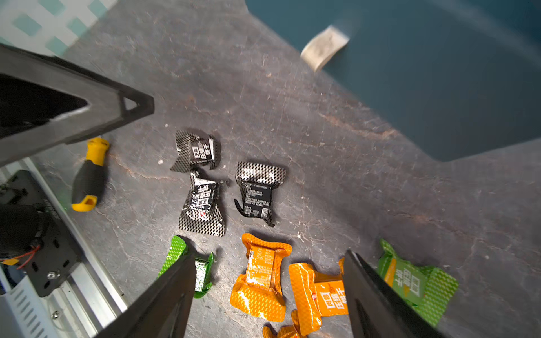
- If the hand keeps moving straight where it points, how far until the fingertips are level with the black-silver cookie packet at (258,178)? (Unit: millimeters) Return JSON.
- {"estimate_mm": 169}
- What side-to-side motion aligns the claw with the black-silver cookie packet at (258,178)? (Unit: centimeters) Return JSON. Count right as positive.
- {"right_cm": -1.3}
